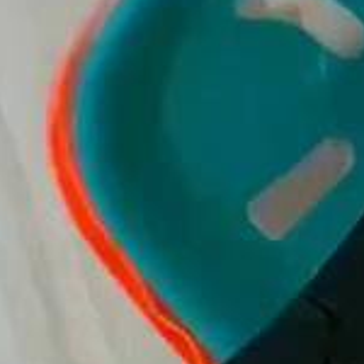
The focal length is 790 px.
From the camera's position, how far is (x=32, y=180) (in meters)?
0.309

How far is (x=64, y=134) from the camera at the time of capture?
0.990ft

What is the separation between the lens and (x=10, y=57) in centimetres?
30.2

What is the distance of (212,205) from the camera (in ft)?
0.877

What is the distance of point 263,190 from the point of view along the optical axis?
26.5cm

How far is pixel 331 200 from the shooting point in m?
0.259

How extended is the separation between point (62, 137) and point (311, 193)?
3.78 inches

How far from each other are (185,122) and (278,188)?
0.122 feet

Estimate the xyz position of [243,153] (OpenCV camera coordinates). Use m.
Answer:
(0.021, -0.009, 0.264)

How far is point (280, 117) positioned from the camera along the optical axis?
25.8cm

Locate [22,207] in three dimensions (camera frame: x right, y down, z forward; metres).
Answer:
(-0.055, 0.008, 0.313)

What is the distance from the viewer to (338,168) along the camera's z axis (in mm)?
255

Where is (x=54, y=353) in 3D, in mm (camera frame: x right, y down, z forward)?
(-44, 63, 320)

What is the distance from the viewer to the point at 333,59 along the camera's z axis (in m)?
0.248
